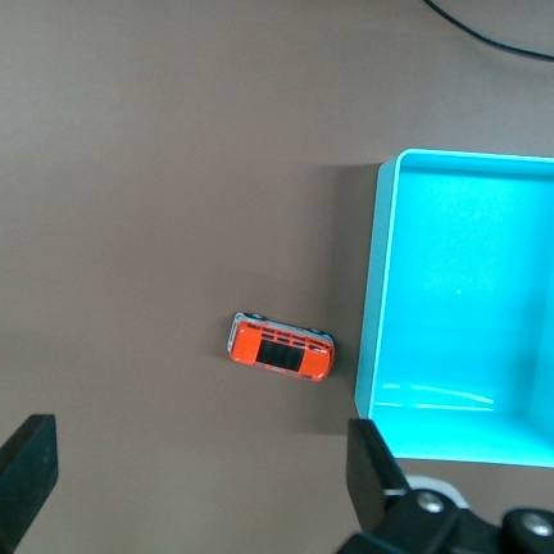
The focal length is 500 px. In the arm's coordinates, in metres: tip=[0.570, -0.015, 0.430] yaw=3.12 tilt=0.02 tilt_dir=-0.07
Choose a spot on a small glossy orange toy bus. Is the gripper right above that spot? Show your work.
Small glossy orange toy bus: pixel (263, 343)
Where the gripper would land: (235, 256)
Gap right in the image: about 0.031 m
Gap up in the image: about -0.091 m
Image right, in the arm's axes = (cos(yaw), sin(yaw)) = (cos(3.12), sin(3.12)) = (-1.000, 0.022)
Image up, in the arm's axes = (-sin(yaw), cos(yaw)) = (-0.022, -1.000)
Move = gap right * image right + gap up * image up = 0.031 * (-1.000, 0.022) + (-0.091) * (-0.022, -1.000) = (-0.029, 0.092) m
Goal = tip + move = (0.570, -0.015) + (-0.029, 0.092) = (0.541, 0.077) m
Length of the move = sqrt((-0.029)^2 + 0.092^2) = 0.096 m
Lined up (within 0.02 m)? 0.096 >= 0.02, so no
